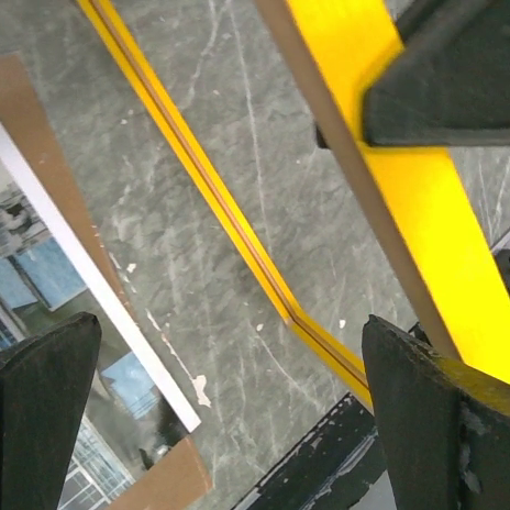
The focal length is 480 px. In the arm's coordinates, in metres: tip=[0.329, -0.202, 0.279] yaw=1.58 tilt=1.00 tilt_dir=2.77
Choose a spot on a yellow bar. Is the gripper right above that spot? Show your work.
Yellow bar: pixel (336, 37)
Going straight down, the gripper lands at: (72, 289)
Gap right in the image ≈ -0.006 m (measured parallel to the ground, though from here the point appears right of the landing spot)
Gap up in the image ≈ 0.064 m
Image right, in the arm's axes = (cos(yaw), sin(yaw)) = (cos(1.58), sin(1.58)) = (-0.009, 1.000)
Image up, in the arm's axes = (-sin(yaw), cos(yaw)) = (-1.000, -0.009)
Move = gap right * image right + gap up * image up = -0.006 * (-0.009, 1.000) + 0.064 * (-1.000, -0.009) = (-0.064, -0.007) m
Target = tip + move = (0.329, -0.202) + (-0.064, -0.007) = (0.265, -0.209) m
Length of the move = sqrt((-0.064)^2 + (-0.007)^2) = 0.064 m
Lined up (within 0.02 m)? 0.064 >= 0.02, so no
